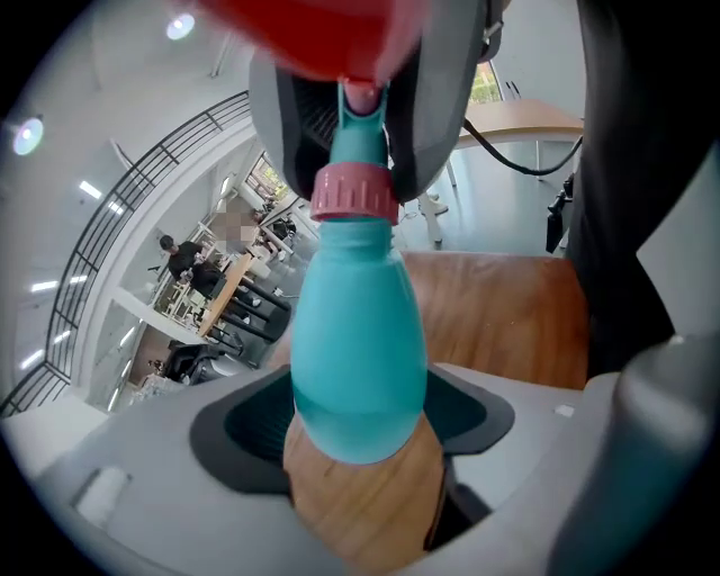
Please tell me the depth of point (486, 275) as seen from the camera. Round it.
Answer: 0.24 m or so.
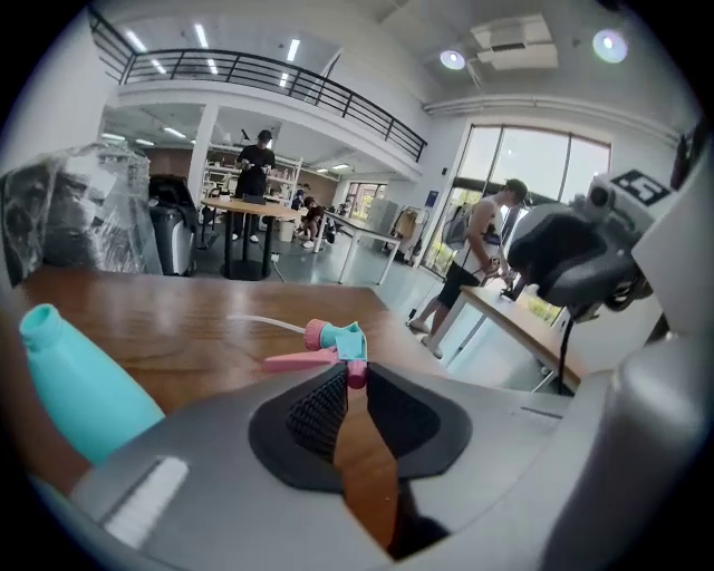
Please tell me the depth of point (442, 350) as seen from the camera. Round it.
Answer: 1.55 m or so.
